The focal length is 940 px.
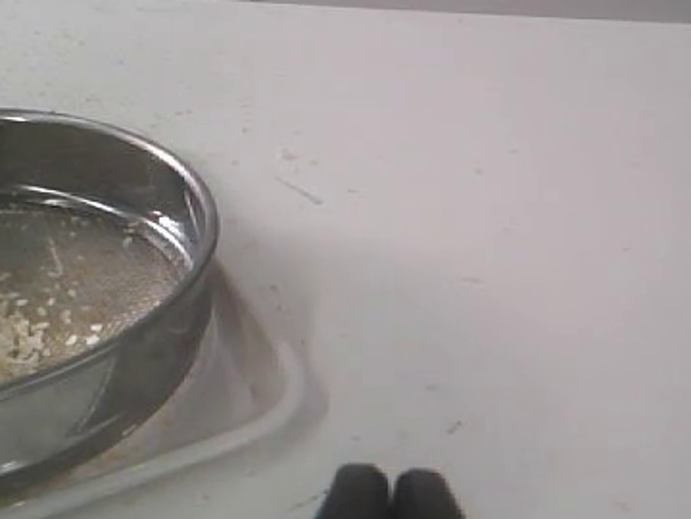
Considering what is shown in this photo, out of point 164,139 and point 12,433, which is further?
point 164,139

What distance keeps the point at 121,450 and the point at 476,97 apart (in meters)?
0.349

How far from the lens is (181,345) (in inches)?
14.35

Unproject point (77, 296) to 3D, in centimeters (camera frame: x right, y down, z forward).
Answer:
(-11.7, 1.7, 42.1)

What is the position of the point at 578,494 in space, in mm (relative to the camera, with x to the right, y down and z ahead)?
(83, 84, 333)

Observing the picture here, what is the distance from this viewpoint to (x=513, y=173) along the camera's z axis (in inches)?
20.54

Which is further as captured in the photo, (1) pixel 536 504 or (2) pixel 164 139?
(2) pixel 164 139

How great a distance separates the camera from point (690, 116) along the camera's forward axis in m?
0.580

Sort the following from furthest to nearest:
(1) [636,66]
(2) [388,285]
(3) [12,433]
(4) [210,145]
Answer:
(1) [636,66] > (4) [210,145] > (2) [388,285] > (3) [12,433]

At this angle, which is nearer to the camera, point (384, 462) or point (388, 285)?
point (384, 462)

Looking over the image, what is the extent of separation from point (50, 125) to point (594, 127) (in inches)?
12.19

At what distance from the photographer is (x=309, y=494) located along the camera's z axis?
1.102ft

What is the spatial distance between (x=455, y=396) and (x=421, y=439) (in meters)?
0.028

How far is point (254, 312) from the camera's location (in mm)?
423

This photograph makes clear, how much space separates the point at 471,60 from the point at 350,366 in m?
0.326

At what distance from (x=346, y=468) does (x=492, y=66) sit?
399mm

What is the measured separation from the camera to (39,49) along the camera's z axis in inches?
26.05

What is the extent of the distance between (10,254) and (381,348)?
17.8 centimetres

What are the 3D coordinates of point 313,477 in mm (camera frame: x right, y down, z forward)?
(-11, 79, 342)

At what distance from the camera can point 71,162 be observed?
45.5 centimetres

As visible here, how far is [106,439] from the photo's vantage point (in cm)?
34.6

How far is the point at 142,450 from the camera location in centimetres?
35.3

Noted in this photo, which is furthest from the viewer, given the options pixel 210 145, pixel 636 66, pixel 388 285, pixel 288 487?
pixel 636 66
